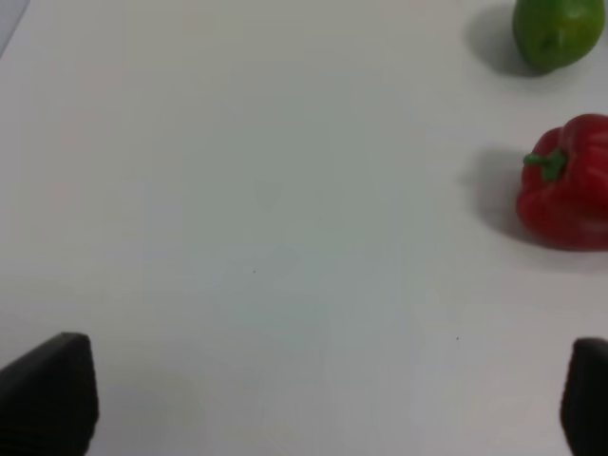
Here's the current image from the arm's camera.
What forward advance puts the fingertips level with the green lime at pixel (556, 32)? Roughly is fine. 34 centimetres.
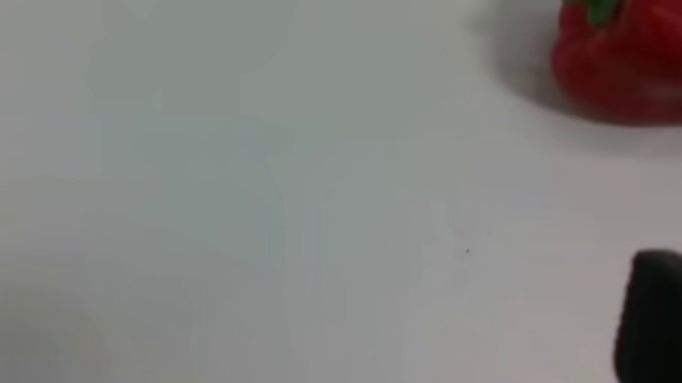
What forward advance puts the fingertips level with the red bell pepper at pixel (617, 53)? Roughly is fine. 25 centimetres.
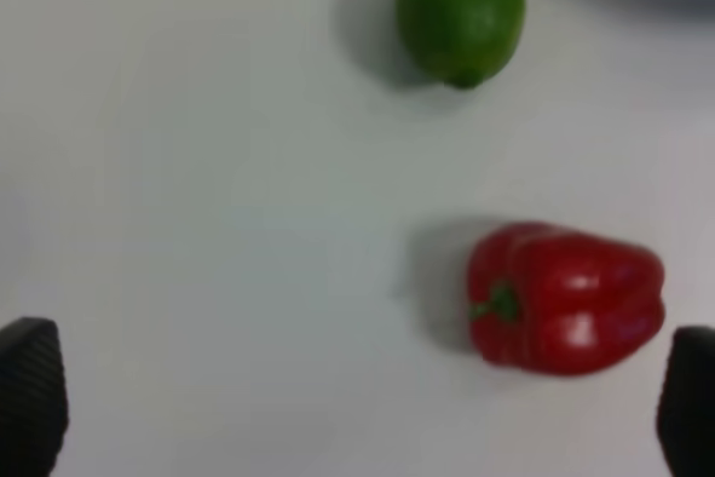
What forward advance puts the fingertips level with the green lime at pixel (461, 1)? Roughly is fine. 23 centimetres.
